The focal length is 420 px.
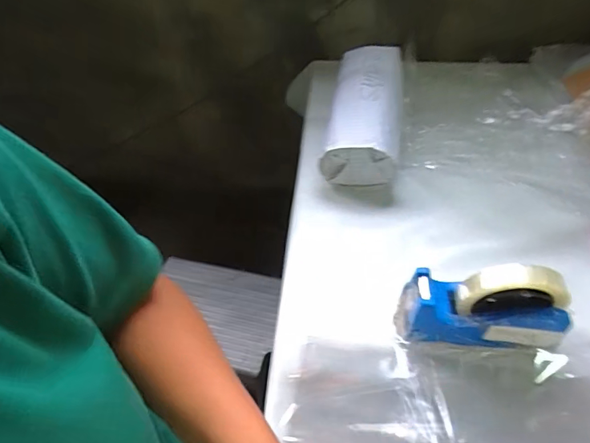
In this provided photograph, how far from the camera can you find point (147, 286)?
0.315 m

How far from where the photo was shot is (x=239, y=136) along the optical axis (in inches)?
46.08

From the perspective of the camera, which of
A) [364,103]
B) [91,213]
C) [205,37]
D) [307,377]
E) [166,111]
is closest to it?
[91,213]

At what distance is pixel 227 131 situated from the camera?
1155mm

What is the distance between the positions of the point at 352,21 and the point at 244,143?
18.43 inches

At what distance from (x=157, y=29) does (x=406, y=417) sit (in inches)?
36.45

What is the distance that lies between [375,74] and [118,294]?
514 mm

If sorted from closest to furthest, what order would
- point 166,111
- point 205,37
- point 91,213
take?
point 91,213 → point 205,37 → point 166,111

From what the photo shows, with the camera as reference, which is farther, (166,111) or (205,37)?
(166,111)

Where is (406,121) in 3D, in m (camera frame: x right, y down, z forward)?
(0.166, -0.148, 0.628)

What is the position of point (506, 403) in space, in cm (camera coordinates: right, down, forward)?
(21.1, 18.2, 42.1)

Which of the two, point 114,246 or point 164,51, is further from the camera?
point 164,51

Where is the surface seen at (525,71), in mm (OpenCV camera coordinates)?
(418, -271, 763)

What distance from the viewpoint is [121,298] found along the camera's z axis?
0.979 ft

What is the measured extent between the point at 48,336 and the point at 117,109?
1.098m

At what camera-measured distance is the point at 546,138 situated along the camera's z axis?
639 mm

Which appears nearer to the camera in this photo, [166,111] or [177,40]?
[177,40]

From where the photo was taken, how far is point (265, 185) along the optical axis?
1325 mm

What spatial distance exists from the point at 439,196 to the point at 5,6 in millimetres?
1104

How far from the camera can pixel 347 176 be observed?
607mm

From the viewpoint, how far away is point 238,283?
3.275 feet

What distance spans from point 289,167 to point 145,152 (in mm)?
444

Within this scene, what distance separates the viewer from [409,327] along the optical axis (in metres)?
0.452
